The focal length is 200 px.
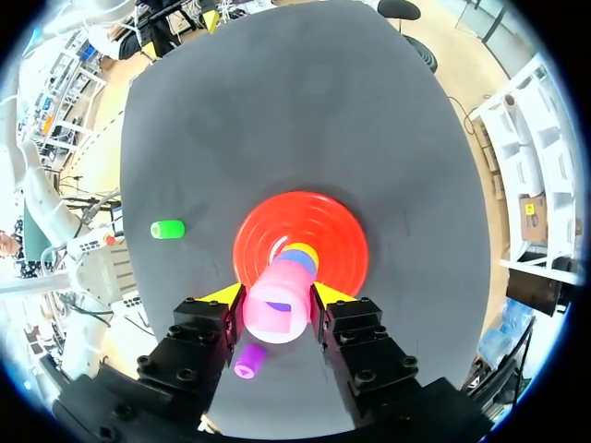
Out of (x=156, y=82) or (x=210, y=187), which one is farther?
(x=156, y=82)

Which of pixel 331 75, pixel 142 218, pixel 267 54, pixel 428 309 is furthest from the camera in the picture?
pixel 142 218

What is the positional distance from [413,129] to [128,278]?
2.543ft

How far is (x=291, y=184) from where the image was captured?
9.81 inches

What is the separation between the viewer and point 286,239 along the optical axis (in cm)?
22.6

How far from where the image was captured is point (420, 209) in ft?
0.71

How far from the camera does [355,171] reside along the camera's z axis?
23.5 centimetres

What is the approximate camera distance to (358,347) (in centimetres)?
6.6

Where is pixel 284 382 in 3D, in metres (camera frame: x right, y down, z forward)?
(0.001, 0.281, 0.239)

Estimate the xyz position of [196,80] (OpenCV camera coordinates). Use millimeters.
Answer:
(-173, -265, 286)

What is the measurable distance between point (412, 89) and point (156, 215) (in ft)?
1.59

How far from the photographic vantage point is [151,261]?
29.3 cm

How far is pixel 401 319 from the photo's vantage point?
0.705ft

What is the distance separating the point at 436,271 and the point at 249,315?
0.26 metres

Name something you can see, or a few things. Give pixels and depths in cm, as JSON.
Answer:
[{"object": "pink cylinder", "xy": [278, 303], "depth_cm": 11.0}, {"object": "purple cylinder", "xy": [247, 361], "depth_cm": 21.7}]

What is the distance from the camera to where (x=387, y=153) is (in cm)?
22.6

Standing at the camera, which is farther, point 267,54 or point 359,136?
point 267,54

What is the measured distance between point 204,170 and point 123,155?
0.27 m
